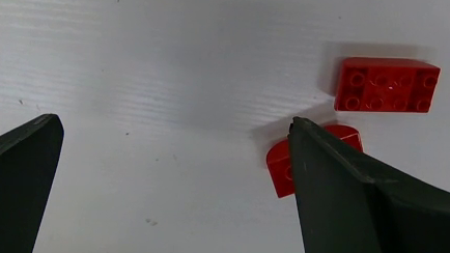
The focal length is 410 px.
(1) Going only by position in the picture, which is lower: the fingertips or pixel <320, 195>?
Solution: In the picture, pixel <320, 195> appears lower than the fingertips.
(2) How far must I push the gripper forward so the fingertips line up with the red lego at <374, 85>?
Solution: 0.080 m or so.
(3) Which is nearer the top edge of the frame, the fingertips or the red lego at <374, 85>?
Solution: The red lego at <374, 85> is closer to the top edge than the fingertips.
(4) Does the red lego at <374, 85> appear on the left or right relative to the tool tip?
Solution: It's right for the red lego at <374, 85>.
